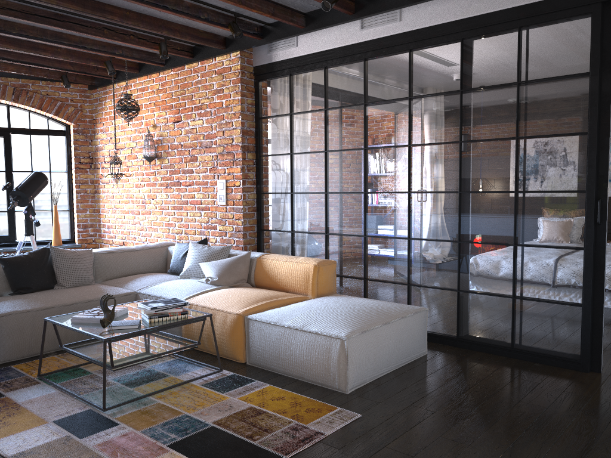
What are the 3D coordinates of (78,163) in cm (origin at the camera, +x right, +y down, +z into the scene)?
(-302, -92, 705)

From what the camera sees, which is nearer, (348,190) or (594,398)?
(594,398)

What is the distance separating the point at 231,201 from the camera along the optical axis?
17.6 feet

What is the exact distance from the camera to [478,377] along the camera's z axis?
341cm

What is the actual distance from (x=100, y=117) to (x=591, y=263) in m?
6.00

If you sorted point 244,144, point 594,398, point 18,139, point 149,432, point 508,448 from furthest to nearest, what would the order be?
1. point 18,139
2. point 244,144
3. point 594,398
4. point 149,432
5. point 508,448

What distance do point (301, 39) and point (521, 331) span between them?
3.13 meters

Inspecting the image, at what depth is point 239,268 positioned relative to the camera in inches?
181

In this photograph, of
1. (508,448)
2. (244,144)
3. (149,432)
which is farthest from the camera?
(244,144)

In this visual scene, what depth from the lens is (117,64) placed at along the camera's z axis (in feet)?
19.7

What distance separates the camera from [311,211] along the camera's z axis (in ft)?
16.2

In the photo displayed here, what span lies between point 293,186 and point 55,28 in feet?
8.65

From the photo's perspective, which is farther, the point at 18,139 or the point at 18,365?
the point at 18,139

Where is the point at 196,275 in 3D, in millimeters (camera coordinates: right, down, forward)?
(-997, 390, 4820)

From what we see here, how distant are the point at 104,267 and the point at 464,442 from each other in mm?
3737

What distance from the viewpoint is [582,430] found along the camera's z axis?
2.65 metres

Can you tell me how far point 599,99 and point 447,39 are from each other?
117 cm

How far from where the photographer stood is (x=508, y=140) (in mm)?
3726

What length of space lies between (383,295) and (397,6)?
2288 mm

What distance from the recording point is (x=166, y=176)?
239 inches

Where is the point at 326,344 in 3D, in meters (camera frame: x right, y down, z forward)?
(0.12, 0.68, 3.21)

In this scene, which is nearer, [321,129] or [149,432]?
[149,432]

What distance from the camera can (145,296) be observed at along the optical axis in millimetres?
4457
